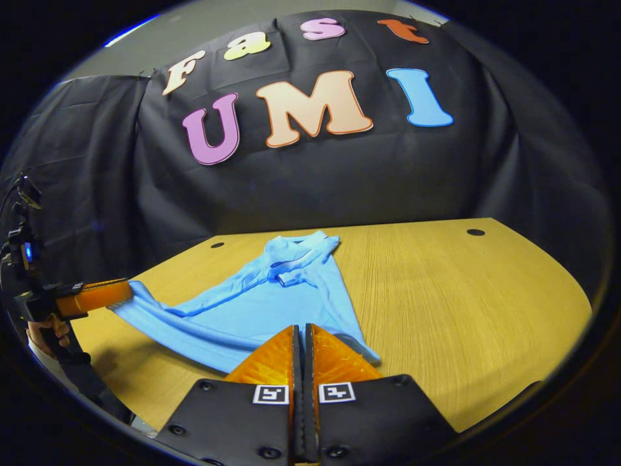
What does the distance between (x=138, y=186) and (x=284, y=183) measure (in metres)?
0.810

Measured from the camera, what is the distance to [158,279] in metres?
0.437

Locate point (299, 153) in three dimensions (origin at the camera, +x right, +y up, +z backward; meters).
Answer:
(-0.035, 0.298, -0.634)

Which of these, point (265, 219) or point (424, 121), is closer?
point (424, 121)

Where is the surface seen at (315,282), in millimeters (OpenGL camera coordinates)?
(10, -95, -342)

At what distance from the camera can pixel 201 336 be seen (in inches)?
6.50

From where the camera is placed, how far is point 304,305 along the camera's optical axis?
0.958 ft

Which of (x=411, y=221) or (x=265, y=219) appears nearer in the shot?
(x=411, y=221)

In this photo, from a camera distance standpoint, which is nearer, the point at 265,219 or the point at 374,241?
the point at 374,241

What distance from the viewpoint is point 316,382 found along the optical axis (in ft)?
0.229

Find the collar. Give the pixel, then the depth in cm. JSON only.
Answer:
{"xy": [301, 252], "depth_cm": 49.2}

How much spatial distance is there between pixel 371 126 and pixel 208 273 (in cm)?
67.0

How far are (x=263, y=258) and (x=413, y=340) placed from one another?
0.372 meters

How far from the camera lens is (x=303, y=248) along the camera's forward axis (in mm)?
514

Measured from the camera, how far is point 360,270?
0.371 meters

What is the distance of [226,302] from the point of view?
0.321 meters

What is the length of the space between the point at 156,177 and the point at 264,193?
60.7 centimetres

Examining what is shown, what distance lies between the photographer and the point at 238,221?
2.541ft
